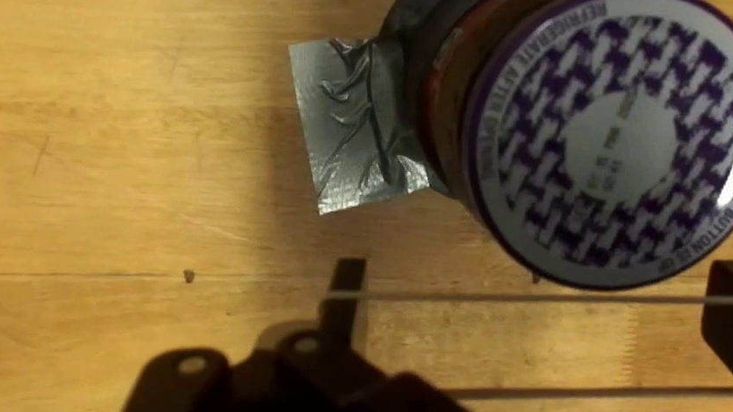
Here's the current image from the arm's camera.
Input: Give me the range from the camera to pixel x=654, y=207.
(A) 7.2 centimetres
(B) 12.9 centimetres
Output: B
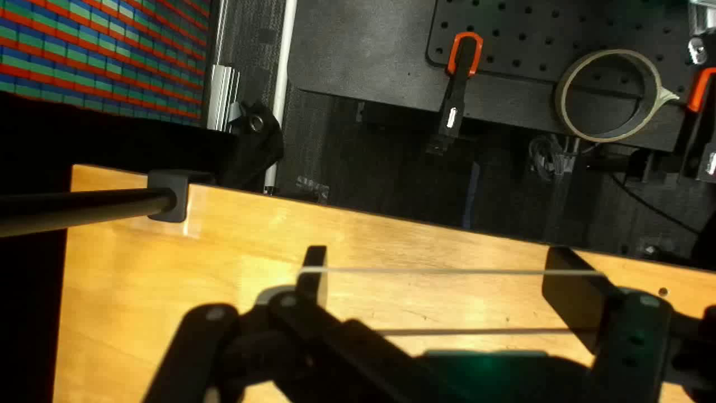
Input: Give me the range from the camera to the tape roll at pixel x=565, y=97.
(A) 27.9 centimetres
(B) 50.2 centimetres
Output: B
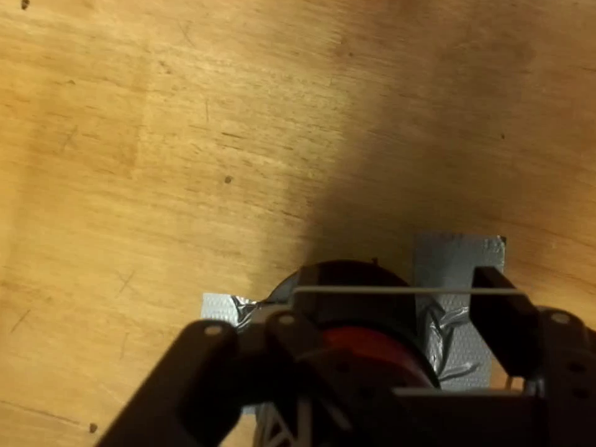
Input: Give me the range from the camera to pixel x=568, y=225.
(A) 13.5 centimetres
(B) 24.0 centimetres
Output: B
